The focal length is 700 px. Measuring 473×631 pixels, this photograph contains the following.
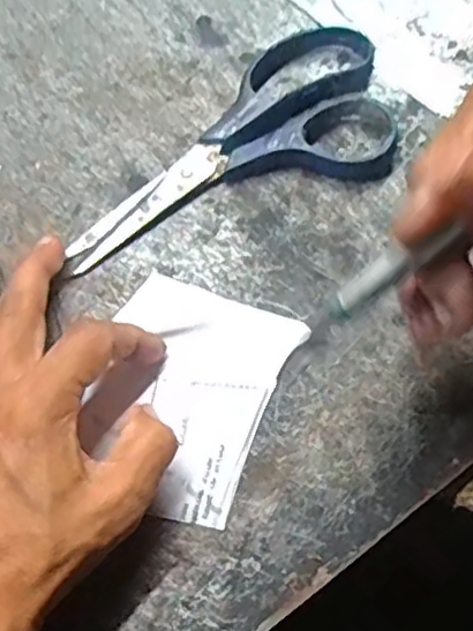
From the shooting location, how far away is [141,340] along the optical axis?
0.30 m

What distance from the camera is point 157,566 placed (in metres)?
0.28

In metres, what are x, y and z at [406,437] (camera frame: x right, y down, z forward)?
(0.072, 0.053, 0.295)

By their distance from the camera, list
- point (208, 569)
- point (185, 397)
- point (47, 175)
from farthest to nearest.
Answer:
1. point (47, 175)
2. point (185, 397)
3. point (208, 569)

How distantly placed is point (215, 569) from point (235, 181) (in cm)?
18.1

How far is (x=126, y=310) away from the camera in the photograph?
1.061 feet

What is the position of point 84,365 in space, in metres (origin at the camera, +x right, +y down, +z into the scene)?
(-0.058, 0.020, 0.267)

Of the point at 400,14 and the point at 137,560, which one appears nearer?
the point at 137,560

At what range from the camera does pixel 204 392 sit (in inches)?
12.07

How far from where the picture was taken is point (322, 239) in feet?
1.11

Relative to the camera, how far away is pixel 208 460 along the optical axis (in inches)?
11.55

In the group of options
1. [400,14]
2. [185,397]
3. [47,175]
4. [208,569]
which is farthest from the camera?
[400,14]

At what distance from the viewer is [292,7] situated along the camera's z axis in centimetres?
39.0

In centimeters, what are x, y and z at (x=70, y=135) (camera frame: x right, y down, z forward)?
(-8.1, -8.4, 35.9)

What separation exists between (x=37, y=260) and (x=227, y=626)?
172mm

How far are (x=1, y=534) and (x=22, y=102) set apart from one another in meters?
0.23

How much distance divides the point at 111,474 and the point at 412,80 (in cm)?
24.6

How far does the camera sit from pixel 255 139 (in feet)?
1.14

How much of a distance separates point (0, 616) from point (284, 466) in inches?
5.05

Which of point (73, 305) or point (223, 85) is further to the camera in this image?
point (223, 85)

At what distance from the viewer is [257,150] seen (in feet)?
1.13

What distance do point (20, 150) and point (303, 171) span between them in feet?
0.45

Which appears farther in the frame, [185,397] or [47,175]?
[47,175]
